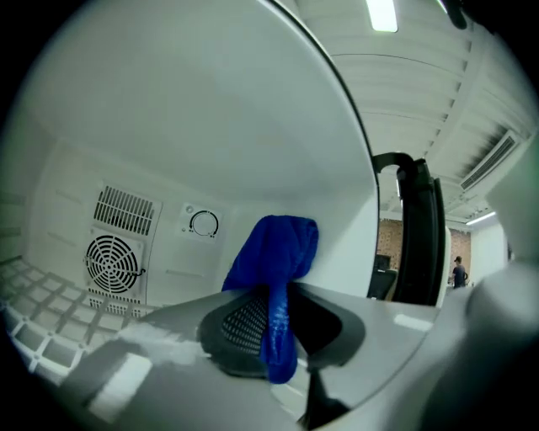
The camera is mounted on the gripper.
**Question:** Teleop here, how wide is the round dial so I can set the jaws (centimeters)? Round it. Digits only.
**Answer:** 4

**Question:** Distance of the round dial at pixel (203,222) relative to the blue cloth at pixel (278,249) (centimeters)? Round it. Digits only.
**Answer:** 14

**Question:** Which of the two, the blue cloth or the round dial, is further from the camera?
**Answer:** round dial

